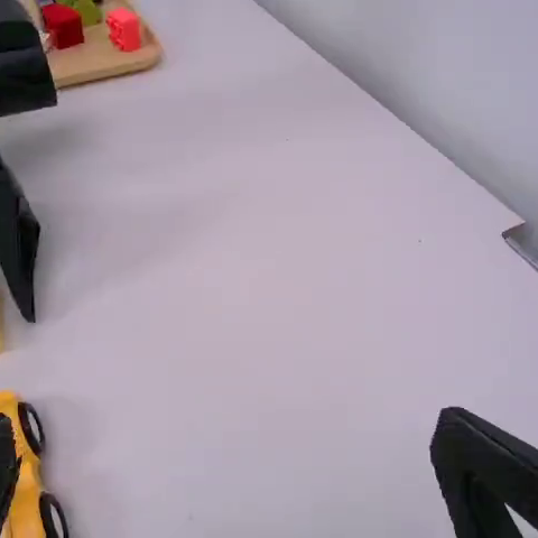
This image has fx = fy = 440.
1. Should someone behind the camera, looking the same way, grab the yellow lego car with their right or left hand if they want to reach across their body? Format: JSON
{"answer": "right"}
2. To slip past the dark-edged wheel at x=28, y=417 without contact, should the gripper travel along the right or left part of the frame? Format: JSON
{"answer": "right"}
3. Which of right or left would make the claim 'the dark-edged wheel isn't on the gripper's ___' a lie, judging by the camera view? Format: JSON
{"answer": "left"}
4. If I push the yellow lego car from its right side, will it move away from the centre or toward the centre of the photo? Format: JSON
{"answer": "away from the centre"}
